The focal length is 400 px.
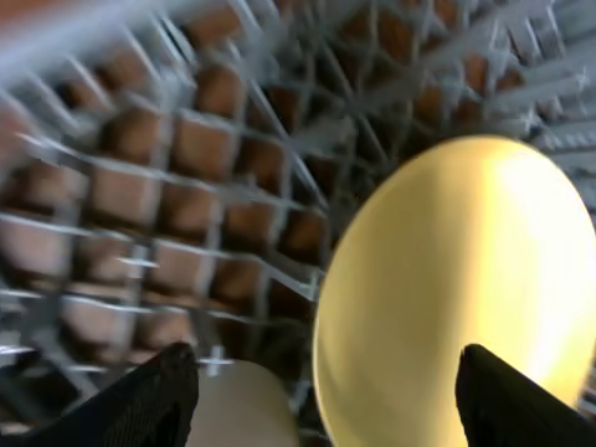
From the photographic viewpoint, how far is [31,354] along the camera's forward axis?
22.2 centimetres

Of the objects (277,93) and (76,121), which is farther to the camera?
(277,93)

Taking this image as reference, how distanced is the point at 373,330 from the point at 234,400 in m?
0.08

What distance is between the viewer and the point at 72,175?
0.743 feet

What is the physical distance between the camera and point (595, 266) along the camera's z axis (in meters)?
0.23

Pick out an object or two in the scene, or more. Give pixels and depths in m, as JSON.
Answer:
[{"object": "plate", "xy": [468, 273], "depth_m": 0.227}]

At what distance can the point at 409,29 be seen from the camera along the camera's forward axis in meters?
0.28

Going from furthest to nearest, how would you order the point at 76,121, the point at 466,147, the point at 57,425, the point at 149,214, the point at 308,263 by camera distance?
the point at 308,263, the point at 149,214, the point at 76,121, the point at 466,147, the point at 57,425

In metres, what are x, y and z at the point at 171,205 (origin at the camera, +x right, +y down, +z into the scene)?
(-0.075, -0.011, 0.246)

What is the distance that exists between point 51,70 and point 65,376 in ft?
0.53

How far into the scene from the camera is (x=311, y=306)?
27.2 cm

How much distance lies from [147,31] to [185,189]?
0.291ft

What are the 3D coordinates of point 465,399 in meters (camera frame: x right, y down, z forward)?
(0.038, 0.040, 0.089)

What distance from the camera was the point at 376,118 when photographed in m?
0.28

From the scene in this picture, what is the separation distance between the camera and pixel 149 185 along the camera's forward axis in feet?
0.79

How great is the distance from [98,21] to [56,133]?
0.06 meters

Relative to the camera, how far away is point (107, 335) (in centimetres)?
23.8

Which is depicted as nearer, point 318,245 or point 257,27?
point 257,27
